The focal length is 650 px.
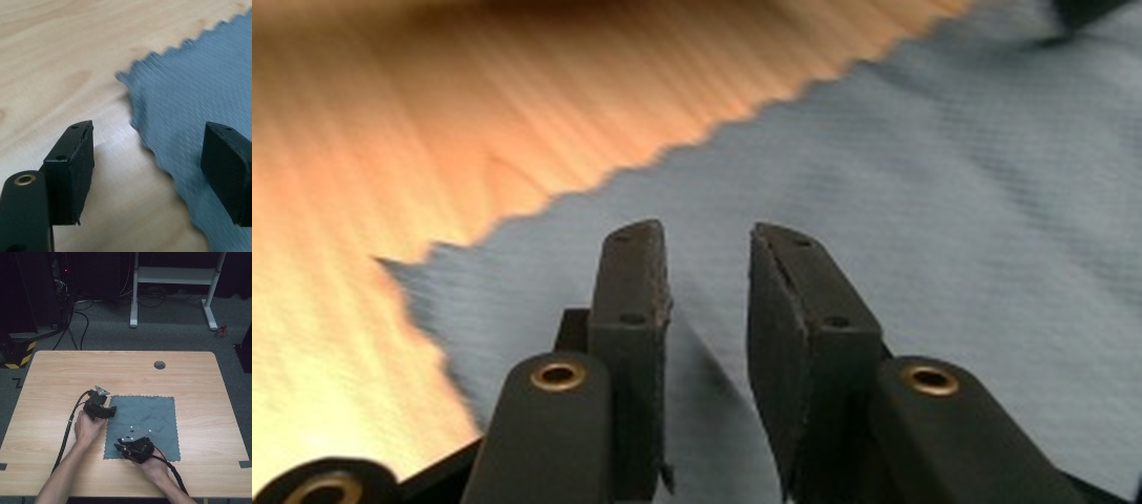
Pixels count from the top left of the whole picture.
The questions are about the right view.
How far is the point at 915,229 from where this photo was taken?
0.141m

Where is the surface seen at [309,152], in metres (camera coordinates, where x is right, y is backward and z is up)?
(-0.089, -0.142, 0.023)

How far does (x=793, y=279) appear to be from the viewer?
0.084 metres

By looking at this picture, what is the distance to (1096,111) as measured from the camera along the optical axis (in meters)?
0.164

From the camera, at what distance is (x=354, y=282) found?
0.410ft

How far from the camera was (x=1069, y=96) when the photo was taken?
16.6cm

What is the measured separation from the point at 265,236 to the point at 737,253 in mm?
99

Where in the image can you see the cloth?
(988, 200)

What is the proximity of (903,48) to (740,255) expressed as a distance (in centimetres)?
8.0

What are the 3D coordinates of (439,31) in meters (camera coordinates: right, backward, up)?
(-0.068, -0.166, 0.058)

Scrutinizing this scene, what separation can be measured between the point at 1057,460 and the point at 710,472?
0.060 meters

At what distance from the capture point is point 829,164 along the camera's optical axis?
149 millimetres

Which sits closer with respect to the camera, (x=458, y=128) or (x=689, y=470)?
(x=689, y=470)

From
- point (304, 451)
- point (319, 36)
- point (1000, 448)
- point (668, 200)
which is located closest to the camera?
point (1000, 448)

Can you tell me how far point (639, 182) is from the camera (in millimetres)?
143

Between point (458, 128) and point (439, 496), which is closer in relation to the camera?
point (439, 496)

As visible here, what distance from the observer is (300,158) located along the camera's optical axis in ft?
0.463

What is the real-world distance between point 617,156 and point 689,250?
30 millimetres
